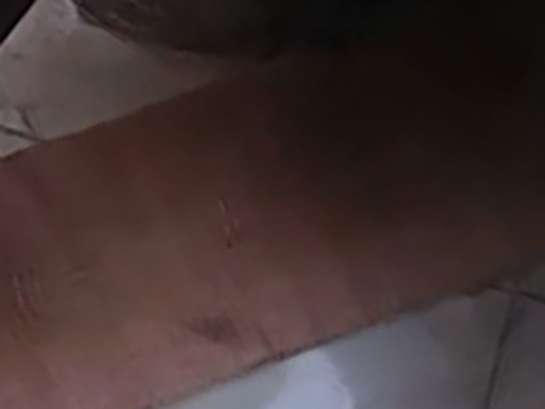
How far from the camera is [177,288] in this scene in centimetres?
61.5

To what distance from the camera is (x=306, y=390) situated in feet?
2.056

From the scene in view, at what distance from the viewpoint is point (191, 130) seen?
640 mm

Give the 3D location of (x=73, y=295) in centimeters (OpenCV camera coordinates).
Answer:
(-10.9, 5.0, 60.7)

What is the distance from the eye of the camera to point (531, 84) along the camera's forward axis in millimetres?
660

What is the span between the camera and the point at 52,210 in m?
0.616

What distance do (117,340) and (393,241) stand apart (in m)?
0.166

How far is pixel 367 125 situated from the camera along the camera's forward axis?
65.5 centimetres

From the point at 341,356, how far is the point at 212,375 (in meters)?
0.076

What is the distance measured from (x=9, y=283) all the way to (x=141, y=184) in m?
0.092

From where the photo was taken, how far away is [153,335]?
1.990 ft

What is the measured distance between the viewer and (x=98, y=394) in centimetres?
59.5

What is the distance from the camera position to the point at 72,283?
608 millimetres

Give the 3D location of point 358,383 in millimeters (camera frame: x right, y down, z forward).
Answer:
(48, 101, 630)

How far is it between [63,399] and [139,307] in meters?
0.064

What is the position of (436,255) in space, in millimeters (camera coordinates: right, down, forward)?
(93, 29, 641)

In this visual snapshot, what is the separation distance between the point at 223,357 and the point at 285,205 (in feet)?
0.310

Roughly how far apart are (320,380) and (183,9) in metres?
0.340
